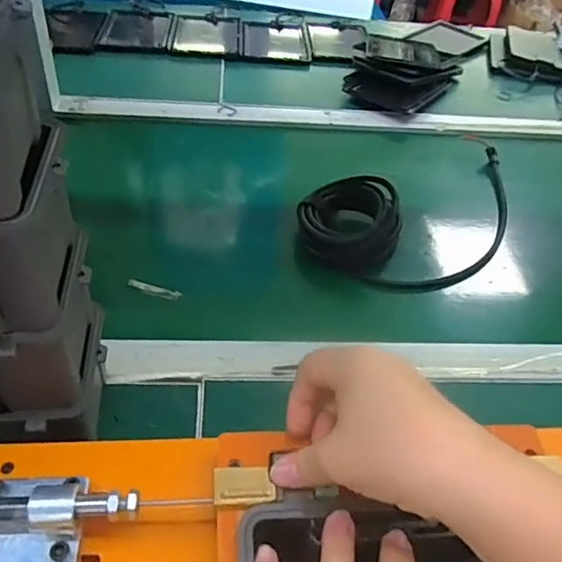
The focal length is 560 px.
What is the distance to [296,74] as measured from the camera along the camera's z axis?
911mm

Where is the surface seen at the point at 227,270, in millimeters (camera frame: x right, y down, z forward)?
(-176, -33, 1837)

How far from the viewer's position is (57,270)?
1.053ft

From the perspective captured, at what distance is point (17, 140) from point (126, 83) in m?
0.70

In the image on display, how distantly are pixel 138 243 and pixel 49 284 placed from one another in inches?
54.60

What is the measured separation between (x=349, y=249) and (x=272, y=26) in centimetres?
60.8

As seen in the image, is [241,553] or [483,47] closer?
[241,553]

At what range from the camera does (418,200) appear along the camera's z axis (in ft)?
2.53

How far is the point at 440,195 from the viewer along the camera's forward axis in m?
0.77

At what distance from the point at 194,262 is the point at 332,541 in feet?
5.07

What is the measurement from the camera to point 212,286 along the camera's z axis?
6.000 ft

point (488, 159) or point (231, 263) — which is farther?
point (231, 263)

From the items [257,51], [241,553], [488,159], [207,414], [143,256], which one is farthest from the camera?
[143,256]

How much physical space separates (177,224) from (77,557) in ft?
4.78

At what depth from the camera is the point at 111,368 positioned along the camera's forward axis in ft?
1.54

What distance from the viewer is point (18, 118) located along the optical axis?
26.8 cm

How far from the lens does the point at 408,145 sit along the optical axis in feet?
2.59

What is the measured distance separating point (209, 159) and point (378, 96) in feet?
2.93

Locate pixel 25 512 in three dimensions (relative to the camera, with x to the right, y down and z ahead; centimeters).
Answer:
(-12.7, 11.5, 27.8)

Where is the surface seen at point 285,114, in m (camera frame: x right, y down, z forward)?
(0.007, -0.238, 0.801)

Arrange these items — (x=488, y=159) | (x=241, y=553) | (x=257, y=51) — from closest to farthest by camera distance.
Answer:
(x=241, y=553) → (x=488, y=159) → (x=257, y=51)

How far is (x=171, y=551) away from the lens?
29.9 centimetres

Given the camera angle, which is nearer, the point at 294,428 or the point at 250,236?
the point at 294,428
